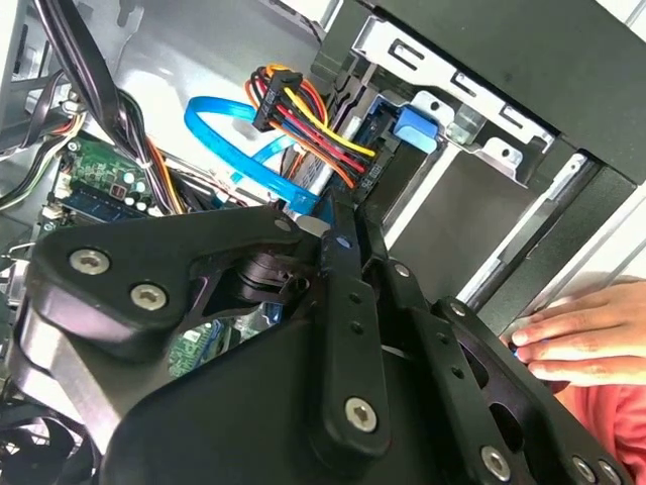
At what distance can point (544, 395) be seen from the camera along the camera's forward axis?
9.4cm

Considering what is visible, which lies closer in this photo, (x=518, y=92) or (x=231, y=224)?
(x=231, y=224)

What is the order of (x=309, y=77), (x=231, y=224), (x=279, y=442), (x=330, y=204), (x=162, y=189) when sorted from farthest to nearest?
(x=309, y=77) → (x=162, y=189) → (x=330, y=204) → (x=231, y=224) → (x=279, y=442)

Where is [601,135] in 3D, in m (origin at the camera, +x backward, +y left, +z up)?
(-0.142, -0.101, 0.038)

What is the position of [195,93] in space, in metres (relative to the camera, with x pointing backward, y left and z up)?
(-0.290, 0.091, 0.107)

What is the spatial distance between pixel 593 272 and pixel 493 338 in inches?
13.74

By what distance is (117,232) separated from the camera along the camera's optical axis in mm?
78

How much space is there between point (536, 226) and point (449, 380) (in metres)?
0.110

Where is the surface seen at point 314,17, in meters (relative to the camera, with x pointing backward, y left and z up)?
(-0.125, 0.002, 0.070)

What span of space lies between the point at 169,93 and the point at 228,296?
0.775 feet

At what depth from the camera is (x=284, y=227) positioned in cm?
11.5

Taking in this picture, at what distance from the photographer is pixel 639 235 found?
0.367 meters

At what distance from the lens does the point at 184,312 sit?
7.1 centimetres

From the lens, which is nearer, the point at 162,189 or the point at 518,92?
the point at 518,92

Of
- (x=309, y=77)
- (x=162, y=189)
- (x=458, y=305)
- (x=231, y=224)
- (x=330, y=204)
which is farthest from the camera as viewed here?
(x=309, y=77)

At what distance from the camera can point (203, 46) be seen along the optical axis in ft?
0.907

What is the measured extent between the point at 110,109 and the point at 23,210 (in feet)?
0.611

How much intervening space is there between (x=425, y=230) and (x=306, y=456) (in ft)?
0.759

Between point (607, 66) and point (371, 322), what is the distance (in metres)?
0.123

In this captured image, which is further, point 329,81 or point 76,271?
point 329,81

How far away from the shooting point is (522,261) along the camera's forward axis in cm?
16.4

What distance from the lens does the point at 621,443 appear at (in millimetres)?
555

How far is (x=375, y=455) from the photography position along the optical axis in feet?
0.191
